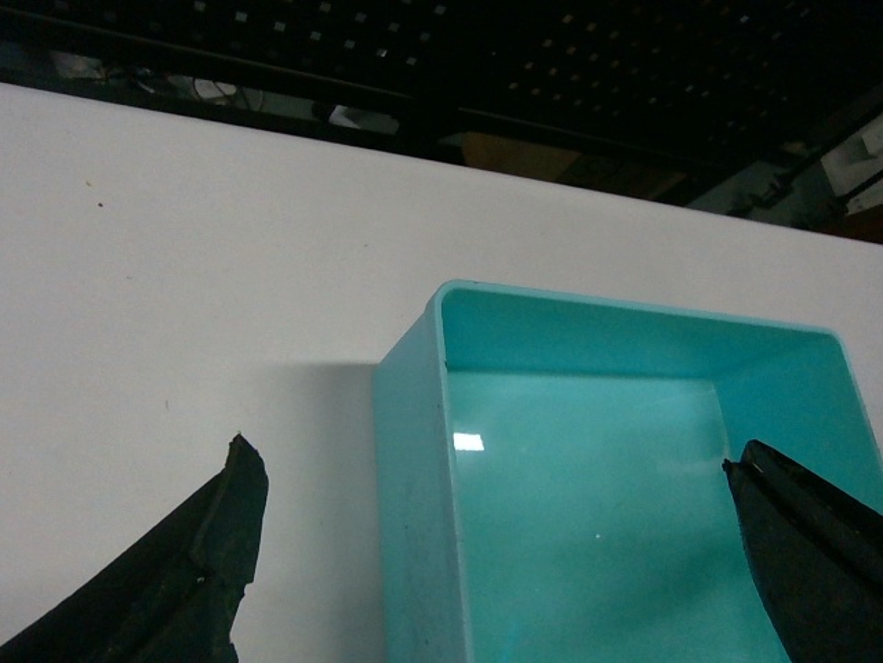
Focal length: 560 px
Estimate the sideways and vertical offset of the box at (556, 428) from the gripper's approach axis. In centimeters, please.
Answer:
5.8 centimeters right / 16.0 centimeters down
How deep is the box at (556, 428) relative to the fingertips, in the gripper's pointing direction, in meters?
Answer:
around 0.208 meters
